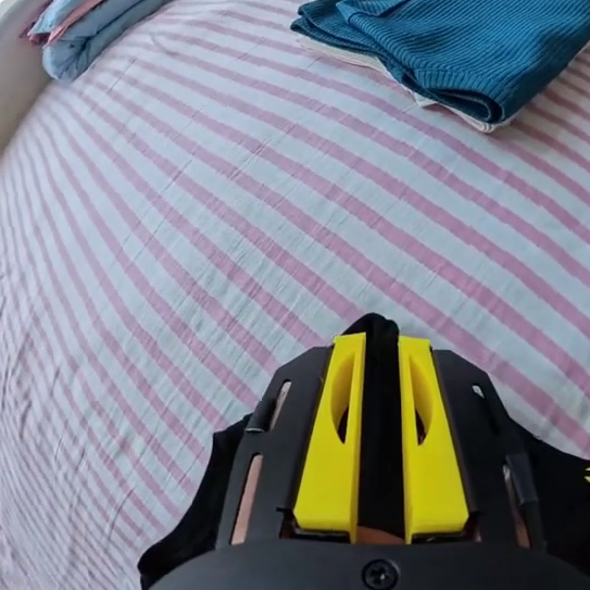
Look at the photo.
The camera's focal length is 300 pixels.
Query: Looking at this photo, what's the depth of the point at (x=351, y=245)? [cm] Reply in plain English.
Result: Along the camera's viewing axis, the point at (x=351, y=245) is 28 centimeters out.
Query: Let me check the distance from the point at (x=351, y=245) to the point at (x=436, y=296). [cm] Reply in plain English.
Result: The estimated distance from the point at (x=436, y=296) to the point at (x=351, y=245) is 9 centimeters.
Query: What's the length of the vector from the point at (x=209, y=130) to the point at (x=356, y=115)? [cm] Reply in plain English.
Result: A string stretched from the point at (x=209, y=130) to the point at (x=356, y=115) would measure 20 centimeters.
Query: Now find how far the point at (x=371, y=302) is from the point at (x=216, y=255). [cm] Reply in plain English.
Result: The 3D distance between the point at (x=216, y=255) and the point at (x=371, y=302) comes to 17 centimeters.
